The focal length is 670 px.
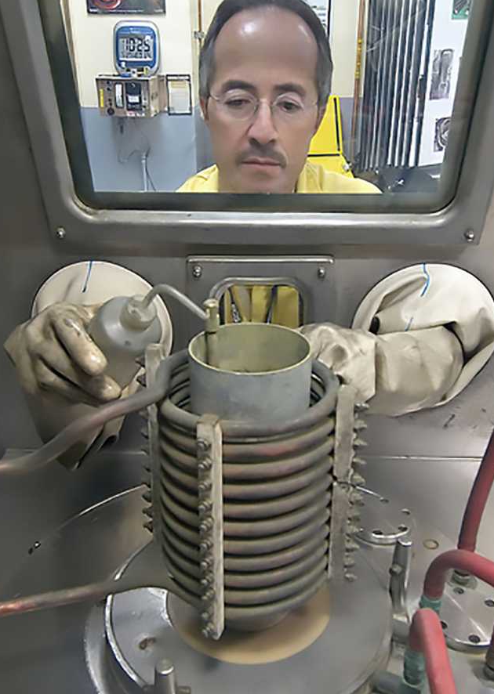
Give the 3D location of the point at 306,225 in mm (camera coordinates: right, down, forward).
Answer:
(97, -196, 1102)

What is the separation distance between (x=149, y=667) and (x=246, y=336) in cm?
40

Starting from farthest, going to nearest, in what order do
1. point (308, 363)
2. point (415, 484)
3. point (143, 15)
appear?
point (415, 484), point (143, 15), point (308, 363)

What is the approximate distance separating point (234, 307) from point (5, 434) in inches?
20.1

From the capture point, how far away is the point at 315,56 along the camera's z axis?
104cm

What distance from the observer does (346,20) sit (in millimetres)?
1006

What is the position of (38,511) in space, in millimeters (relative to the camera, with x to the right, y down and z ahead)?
(-356, 281, 1145)

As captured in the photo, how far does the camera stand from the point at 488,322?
107 cm

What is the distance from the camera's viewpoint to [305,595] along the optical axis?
722 millimetres

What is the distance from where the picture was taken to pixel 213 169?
1.14 meters

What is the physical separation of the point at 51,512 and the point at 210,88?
2.44 ft

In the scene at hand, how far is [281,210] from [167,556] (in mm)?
610

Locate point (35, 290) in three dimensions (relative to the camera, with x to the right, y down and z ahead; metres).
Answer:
(-0.37, -0.10, 1.20)

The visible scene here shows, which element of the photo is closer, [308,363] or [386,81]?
[308,363]

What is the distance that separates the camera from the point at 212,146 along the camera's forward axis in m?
1.12

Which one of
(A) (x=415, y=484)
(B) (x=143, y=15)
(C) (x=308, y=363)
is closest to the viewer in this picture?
(C) (x=308, y=363)

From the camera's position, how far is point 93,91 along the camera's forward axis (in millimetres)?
1089

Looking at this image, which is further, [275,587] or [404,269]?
[404,269]

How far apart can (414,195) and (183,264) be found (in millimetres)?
398

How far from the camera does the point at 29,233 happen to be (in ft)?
3.81

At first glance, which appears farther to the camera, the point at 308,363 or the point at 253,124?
the point at 253,124

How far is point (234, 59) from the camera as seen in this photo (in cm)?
105

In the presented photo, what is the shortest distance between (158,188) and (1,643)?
723 mm
